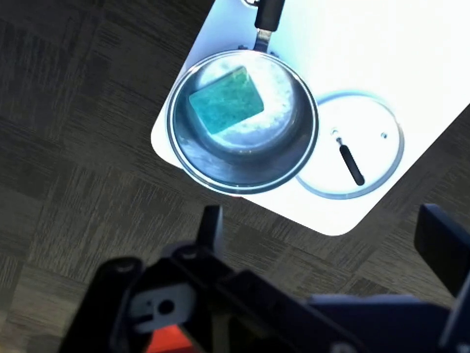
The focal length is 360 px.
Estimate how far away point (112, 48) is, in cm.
103.8
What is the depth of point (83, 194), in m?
1.28
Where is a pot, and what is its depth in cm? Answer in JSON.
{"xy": [244, 125], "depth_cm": 51.6}
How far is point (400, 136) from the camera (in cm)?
51.9
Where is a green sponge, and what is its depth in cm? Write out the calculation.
Position in the image: (226, 102)
Endpoints: (198, 116), (255, 87)
Size in pixels = sqrt((255 - 198)**2 + (116 - 87)**2) = 64 px
True size ~ 8.5 cm
Distance from the camera = focal length * true size / size in pixels = 360 * 8.5 / 64 = 47.8 cm
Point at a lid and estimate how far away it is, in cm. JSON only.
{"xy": [352, 163], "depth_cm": 46.9}
